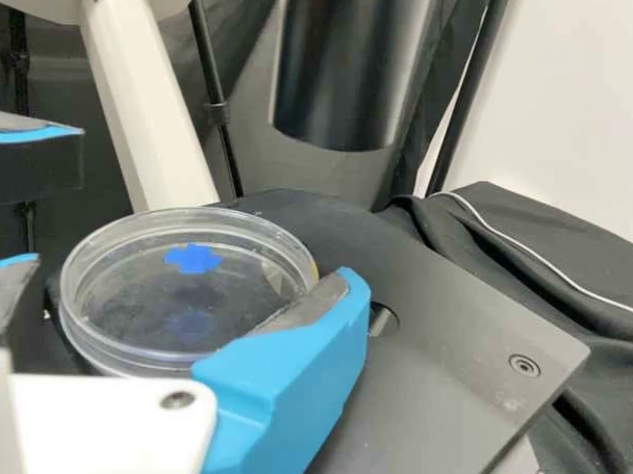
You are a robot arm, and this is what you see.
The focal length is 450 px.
Q1. From the camera's viewpoint, is the surface at (469,430) closer in than the microscope stage near (461,349)?
A: No
B: Yes
A1. B

Q2. Depth-wise, how much farther is the surface at (31,134) than the surface at (337,133)?
A: 0.3 cm
B: 0.7 cm
C: 3.0 cm
D: 1.4 cm
A2. C

Q3. distance from camera to the surface at (369,83)?
A: 14.3 cm
B: 7.7 cm
A3. A

Q4. What distance is the surface at (400,261) from the camera at?
A: 17.1 cm
B: 24.0 cm
A4. B

